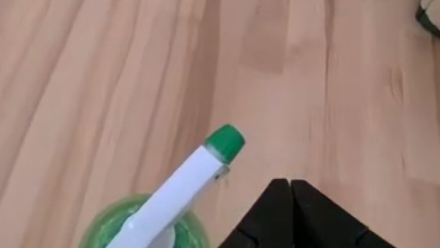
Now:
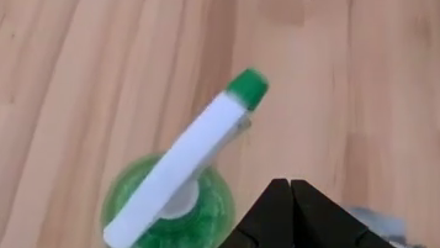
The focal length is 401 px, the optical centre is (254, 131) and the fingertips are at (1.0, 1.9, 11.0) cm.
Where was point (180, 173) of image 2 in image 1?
[159, 222]
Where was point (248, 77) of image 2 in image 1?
[226, 132]
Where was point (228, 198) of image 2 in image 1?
[204, 239]
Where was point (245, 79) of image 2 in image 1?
[224, 134]
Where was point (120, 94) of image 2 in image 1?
[101, 134]
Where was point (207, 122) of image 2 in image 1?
[187, 173]
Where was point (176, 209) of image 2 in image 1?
out of view
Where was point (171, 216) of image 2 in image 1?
out of view
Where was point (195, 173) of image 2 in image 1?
[173, 221]
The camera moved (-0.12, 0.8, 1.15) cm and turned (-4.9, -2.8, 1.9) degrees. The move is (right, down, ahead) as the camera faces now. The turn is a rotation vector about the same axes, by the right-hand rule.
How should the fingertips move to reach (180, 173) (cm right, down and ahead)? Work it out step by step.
Same point in image 1: (159, 222)
Lens distortion: small
Without the rotation = (159, 222) rotated by (4.9, 2.8, -1.9) degrees = (183, 188)
Parallax in y = 188 - 173 = 15 px
Pixels from centre = 188 - 131 = 57 px
Depth = (focal length * move down - pixels from centre * move ahead) / parallax = (401 * 0.8 - 57 * 1.15) / 15 = (320.8 - 65.55) / 15 = 255.25 / 15 = 17.0 cm
Right of the camera = (x - centre x) * depth / focal length = (180 - 254) * 17.0 / 401 = -3.1 cm
Down from the camera = (y - centre y) * depth / focal length = (173 - 131) * 17.0 / 401 = 1.8 cm
Offset = (right, down, depth) - fingertips = (-3.1, 1.8, 17.0) - (1.0, 1.9, 11.0) = (-4.1, -0.1, 6.0) cm
Between the fingers? no
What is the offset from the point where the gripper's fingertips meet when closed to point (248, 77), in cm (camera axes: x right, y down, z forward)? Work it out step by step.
Same point in image 1: (226, 132)
Lens distortion: small
Without the rotation = (226, 132) rotated by (4.9, 2.8, -1.9) degrees = (245, 98)
Parallax in y = 98 - 77 = 21 px
Pixels from centre = 98 - 131 = -33 px
Depth = (focal length * move down - pixels from centre * move ahead) / parallax = (401 * 0.8 - (-33) * 1.15) / 21 = (320.8 - (-37.95)) / 21 = 358.75 / 21 = 17.1 cm
Right of the camera = (x - centre x) * depth / focal length = (248 - 254) * 17.1 / 401 = -0.3 cm
Down from the camera = (y - centre y) * depth / focal length = (77 - 131) * 17.1 / 401 = -2.3 cm
Offset = (right, down, depth) - fingertips = (-0.3, -2.3, 17.1) - (1.0, 1.9, 11.0) = (-1.3, -4.2, 6.1) cm
Between the fingers? no
